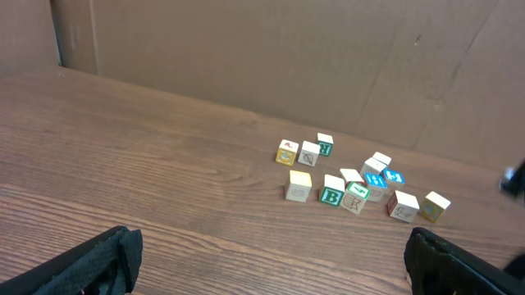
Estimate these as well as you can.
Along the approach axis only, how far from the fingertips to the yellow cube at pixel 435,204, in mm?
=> 249 mm in the pointing direction.
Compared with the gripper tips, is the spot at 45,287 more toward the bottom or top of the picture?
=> The spot at 45,287 is closer to the bottom edge than the gripper tips.
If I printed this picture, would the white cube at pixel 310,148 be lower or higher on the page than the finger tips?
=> In the picture, the white cube at pixel 310,148 appears higher than the finger tips.
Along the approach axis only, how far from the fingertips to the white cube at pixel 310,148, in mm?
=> 344 mm in the pointing direction.
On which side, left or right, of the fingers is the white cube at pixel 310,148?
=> Right.
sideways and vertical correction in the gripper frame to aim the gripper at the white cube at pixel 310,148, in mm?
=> The alignment correction needed for the white cube at pixel 310,148 in gripper coordinates is 80 mm right and 131 mm down.
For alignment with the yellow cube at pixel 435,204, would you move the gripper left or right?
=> For the yellow cube at pixel 435,204, it's right.
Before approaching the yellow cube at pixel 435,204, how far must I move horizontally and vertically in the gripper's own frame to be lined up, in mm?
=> The gripper should go 258 mm right and 178 mm down.
